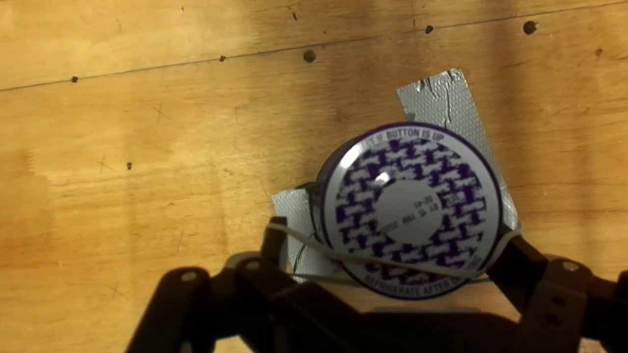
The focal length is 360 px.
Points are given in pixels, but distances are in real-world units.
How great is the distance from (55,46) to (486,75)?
1.144 ft

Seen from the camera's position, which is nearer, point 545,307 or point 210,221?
point 545,307

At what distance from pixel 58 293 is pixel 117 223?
0.077 meters

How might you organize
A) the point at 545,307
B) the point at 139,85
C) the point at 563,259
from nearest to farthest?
1. the point at 545,307
2. the point at 563,259
3. the point at 139,85

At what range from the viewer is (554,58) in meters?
0.257

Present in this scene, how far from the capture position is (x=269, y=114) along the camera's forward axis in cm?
28.1

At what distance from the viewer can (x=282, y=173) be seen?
0.912 ft

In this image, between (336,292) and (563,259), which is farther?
(336,292)

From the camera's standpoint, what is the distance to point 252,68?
0.283 m

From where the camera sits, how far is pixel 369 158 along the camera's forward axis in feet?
0.439

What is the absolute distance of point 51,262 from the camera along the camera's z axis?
298mm

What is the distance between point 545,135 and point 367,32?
149 mm

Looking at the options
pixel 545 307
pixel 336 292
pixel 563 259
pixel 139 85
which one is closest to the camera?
pixel 545 307

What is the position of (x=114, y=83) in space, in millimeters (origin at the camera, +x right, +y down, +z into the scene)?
(-166, -78, 297)

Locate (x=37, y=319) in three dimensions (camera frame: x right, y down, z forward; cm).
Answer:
(-23.0, 11.7, 29.8)

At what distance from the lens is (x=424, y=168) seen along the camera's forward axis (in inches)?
5.17

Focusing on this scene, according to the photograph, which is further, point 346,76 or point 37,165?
point 37,165

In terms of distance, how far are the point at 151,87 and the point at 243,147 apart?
92mm

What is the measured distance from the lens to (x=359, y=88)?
273mm

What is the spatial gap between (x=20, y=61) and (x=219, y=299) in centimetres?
32.8

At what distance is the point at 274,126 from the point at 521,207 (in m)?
0.190

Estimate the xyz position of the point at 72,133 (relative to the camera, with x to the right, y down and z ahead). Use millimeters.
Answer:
(-202, -37, 300)

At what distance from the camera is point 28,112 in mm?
305
